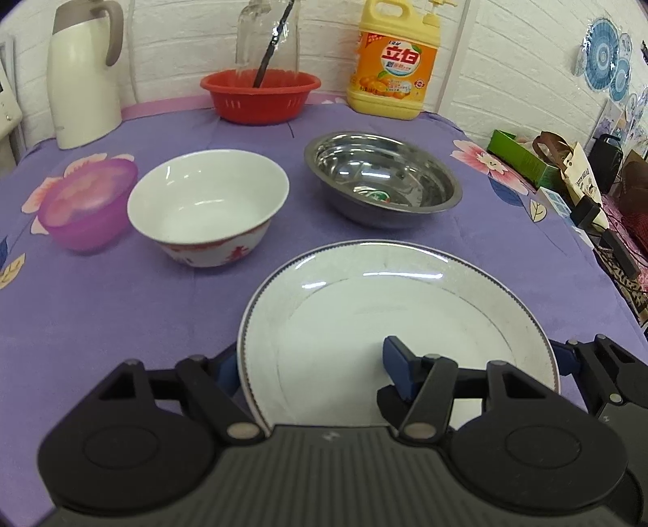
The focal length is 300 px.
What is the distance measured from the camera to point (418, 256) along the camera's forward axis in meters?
0.20

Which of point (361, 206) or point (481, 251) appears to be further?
point (481, 251)

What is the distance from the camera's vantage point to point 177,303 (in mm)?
180

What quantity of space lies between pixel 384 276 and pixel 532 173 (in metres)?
0.69

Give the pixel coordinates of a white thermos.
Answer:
(82, 73)

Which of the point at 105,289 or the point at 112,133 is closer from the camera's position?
the point at 105,289

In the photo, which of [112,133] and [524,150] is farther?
[524,150]

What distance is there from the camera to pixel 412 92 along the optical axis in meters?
0.47

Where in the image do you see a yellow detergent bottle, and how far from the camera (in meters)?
(395, 65), 0.428 meters

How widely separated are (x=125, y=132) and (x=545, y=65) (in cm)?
103.8

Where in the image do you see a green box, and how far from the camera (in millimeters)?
(518, 156), 662 millimeters

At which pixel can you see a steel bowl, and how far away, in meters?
(383, 178), 0.292 meters

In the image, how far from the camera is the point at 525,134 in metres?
0.75

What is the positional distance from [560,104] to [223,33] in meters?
1.00

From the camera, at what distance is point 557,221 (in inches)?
13.35

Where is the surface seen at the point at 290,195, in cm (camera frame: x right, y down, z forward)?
(-4.2, -7.0, 28.0)

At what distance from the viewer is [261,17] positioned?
295 millimetres

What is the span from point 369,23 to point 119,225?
0.47 metres

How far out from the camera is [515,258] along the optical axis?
0.893ft

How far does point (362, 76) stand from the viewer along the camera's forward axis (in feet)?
1.47

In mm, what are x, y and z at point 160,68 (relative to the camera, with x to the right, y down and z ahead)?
(-319, -367, 394)

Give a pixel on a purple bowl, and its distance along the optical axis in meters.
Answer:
(87, 202), 0.211 meters

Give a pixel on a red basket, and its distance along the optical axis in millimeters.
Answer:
(261, 95), 343 millimeters
